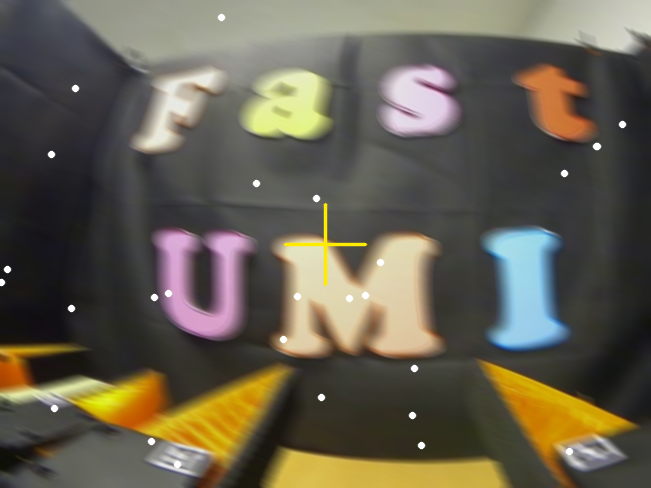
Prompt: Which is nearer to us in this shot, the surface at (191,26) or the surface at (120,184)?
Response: The surface at (120,184).

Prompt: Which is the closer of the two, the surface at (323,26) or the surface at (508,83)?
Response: The surface at (508,83).

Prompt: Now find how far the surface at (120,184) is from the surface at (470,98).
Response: About 109.8 centimetres.

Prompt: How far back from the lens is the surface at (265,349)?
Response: About 77.4 centimetres.

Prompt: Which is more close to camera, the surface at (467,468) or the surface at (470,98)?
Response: The surface at (467,468).

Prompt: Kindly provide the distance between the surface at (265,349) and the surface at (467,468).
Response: About 56.4 centimetres.

